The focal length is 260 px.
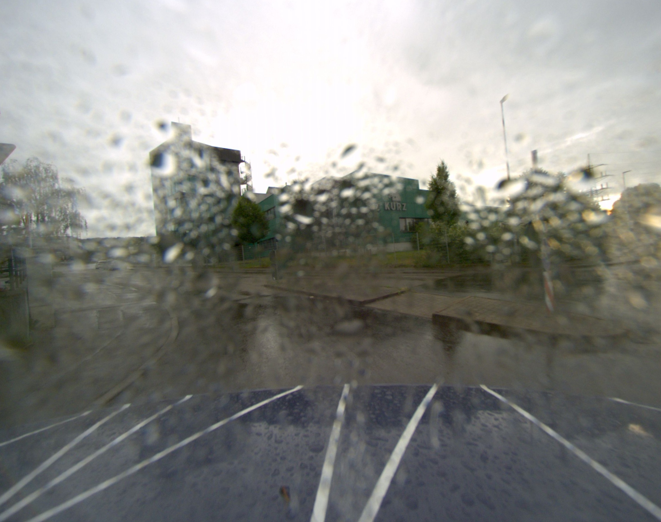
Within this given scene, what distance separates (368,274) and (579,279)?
1475 cm

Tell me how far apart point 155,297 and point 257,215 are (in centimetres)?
2037

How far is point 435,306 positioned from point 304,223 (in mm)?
17261

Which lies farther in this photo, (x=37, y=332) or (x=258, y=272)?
(x=258, y=272)

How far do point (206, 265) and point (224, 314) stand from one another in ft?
94.0

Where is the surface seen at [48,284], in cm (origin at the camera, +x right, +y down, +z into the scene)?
(-549, 44, 559)

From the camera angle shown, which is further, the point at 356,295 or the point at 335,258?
the point at 335,258

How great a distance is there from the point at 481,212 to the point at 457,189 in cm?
2772

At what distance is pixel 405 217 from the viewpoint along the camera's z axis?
2670 centimetres

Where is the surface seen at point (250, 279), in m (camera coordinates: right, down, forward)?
(-4.69, 1.07, 16.12)

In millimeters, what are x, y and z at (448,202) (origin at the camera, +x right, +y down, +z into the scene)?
(8375, -4141, 17938)

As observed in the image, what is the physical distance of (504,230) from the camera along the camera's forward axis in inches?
631

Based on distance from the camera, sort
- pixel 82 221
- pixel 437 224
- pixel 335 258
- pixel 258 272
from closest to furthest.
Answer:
pixel 437 224, pixel 258 272, pixel 335 258, pixel 82 221

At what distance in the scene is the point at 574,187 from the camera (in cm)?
2611

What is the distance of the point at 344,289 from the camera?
32.1 feet

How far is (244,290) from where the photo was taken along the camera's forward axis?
462 inches

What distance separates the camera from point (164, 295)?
454 inches

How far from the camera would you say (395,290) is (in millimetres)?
9939

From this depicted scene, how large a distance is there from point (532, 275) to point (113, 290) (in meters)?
23.7

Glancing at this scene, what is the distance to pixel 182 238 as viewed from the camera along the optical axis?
4564 cm

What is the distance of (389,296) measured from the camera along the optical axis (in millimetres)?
7882

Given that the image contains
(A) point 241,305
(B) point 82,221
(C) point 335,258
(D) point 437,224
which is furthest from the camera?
(B) point 82,221

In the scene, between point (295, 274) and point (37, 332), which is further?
point (295, 274)
